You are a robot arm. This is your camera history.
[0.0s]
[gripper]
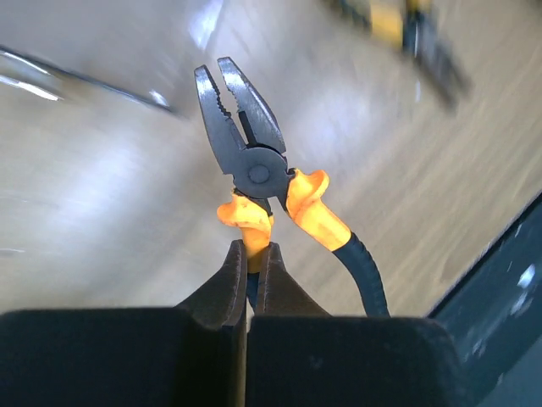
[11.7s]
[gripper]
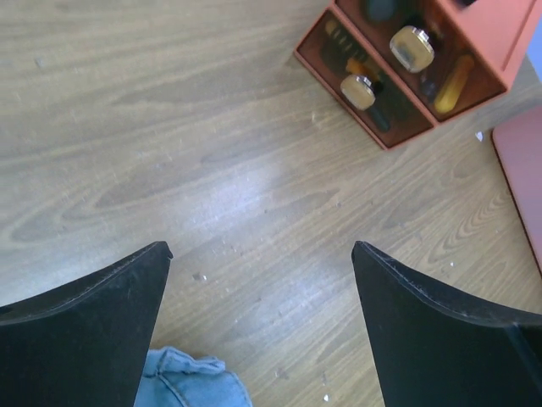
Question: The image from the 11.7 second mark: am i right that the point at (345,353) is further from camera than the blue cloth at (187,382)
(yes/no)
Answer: yes

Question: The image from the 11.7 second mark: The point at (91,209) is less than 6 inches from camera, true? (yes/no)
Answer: no

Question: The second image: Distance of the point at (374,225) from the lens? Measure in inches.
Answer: 14.8 inches or so.

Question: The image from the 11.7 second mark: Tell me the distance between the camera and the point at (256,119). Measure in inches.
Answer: Close to 13.3 inches.

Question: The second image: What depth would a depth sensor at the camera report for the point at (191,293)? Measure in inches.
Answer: About 10.8 inches.

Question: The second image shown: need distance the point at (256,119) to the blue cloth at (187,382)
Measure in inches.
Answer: Straight line: 9.5 inches.

